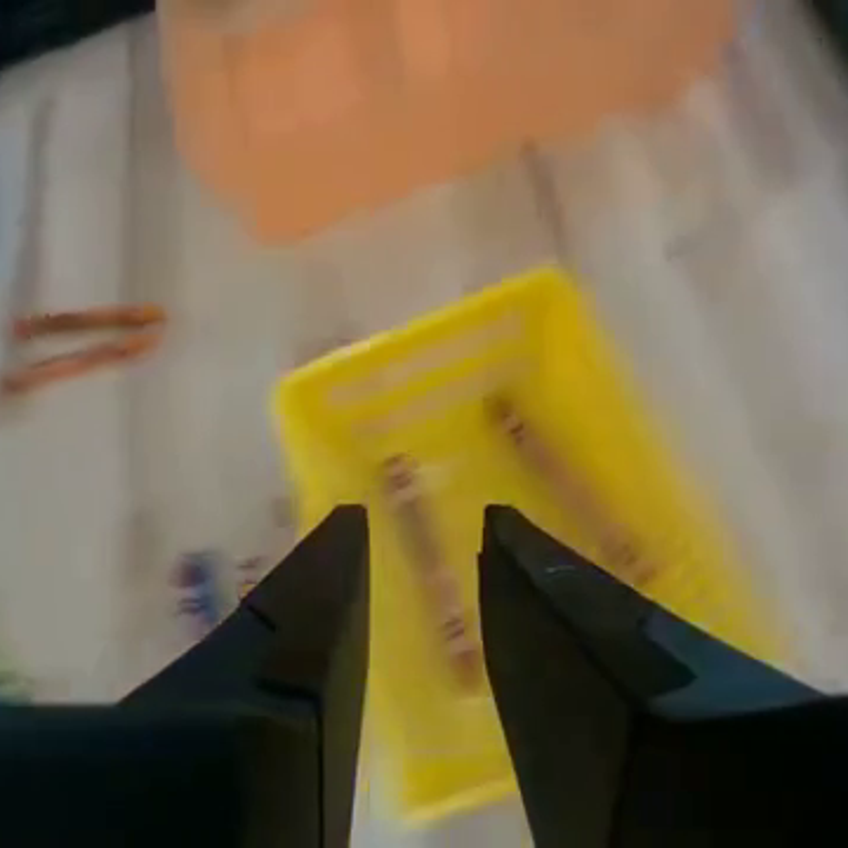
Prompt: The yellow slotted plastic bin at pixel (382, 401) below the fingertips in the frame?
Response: no

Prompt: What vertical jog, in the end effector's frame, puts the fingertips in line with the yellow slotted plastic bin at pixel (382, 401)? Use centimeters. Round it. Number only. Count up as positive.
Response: -4

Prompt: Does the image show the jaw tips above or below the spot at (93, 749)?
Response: above

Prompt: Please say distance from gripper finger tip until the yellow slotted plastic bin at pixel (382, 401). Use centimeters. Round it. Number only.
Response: 18

